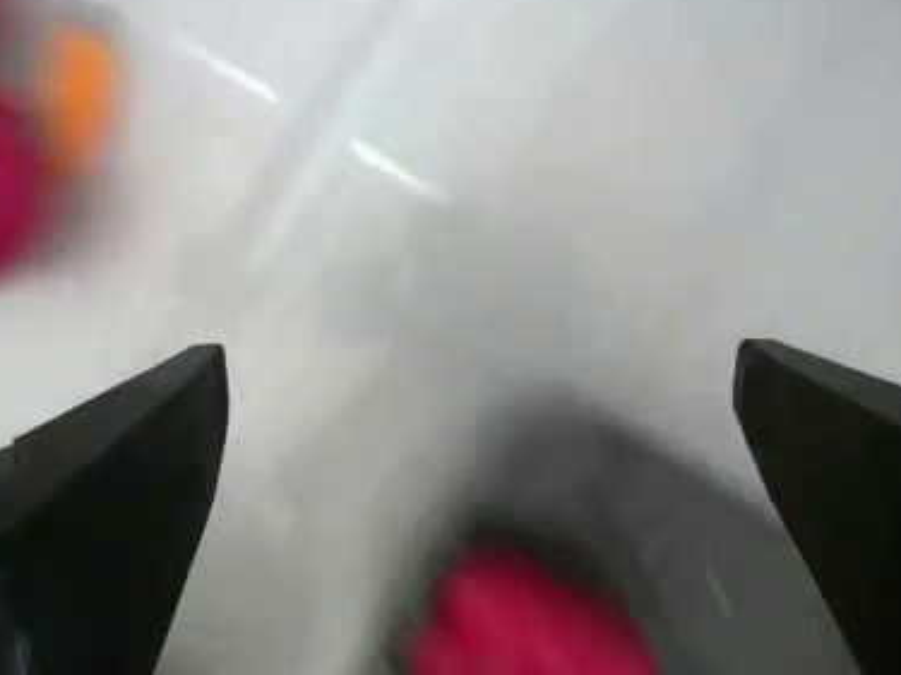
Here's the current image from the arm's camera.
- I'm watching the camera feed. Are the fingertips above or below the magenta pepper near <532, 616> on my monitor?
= above
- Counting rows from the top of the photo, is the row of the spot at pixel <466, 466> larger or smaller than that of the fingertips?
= larger
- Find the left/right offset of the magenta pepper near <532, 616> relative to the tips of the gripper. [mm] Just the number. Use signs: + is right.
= 29
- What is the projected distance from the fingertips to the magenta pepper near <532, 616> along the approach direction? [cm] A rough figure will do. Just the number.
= 9
